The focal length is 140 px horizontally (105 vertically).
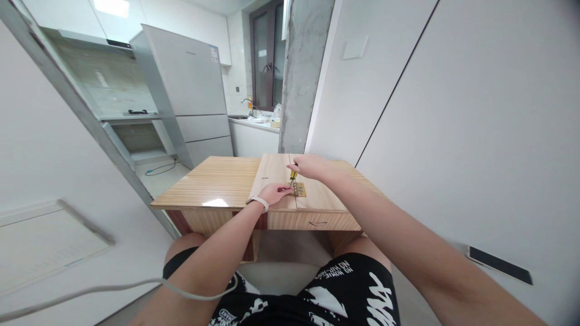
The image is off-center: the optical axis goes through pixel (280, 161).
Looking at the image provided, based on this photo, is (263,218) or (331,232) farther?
(331,232)

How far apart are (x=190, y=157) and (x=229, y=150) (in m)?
0.477

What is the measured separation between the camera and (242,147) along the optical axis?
199.1 cm

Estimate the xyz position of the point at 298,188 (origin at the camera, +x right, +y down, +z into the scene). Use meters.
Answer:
(0.071, 0.143, 0.564)

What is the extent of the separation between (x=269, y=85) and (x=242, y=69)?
0.520m

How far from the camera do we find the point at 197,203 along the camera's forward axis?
495 mm

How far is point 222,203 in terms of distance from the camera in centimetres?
50.0

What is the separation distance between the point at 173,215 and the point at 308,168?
0.576 m

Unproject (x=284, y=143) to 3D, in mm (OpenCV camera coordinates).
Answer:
(34, -187, 1162)

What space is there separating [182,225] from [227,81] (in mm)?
2862

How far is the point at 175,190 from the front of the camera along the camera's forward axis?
1.828 ft

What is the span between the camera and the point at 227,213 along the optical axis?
526mm

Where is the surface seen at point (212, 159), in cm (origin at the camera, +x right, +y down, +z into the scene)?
(-40.3, -1.2, 83.7)

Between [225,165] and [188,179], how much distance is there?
18.9 centimetres

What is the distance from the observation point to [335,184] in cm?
30.6

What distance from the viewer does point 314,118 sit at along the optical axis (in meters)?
0.930

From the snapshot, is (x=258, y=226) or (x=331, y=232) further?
(x=331, y=232)

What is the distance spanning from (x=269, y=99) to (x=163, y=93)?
48.74 inches

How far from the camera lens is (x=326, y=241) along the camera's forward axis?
106.2 centimetres

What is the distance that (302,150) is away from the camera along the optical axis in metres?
1.076
